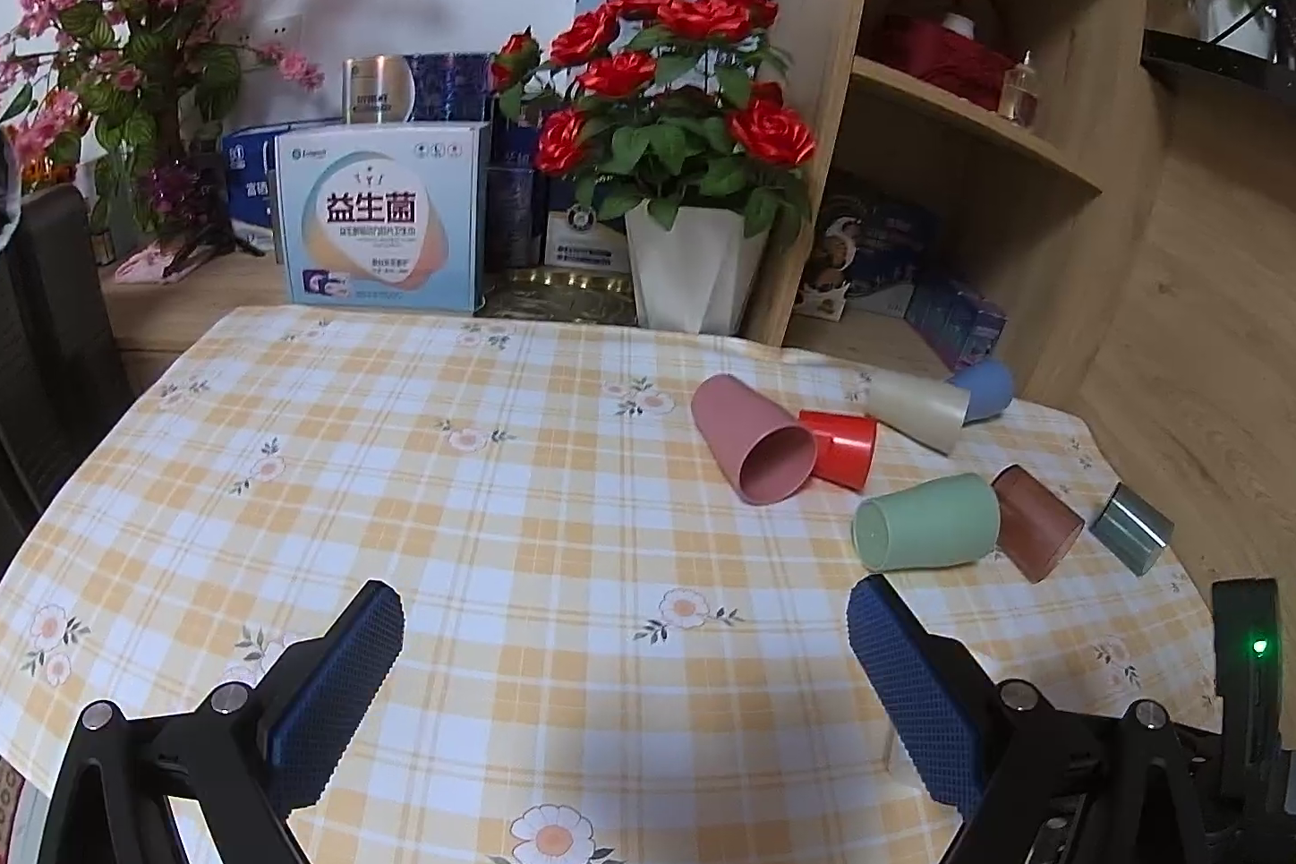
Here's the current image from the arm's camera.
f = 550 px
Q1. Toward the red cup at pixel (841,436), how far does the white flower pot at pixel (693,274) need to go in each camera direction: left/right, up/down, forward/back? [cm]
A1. right: 10.1 cm, down: 16.8 cm, back: 15.0 cm

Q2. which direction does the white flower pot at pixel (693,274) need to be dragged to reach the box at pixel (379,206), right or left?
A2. left

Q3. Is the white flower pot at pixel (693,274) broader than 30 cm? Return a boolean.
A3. false

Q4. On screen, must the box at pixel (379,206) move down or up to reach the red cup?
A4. down

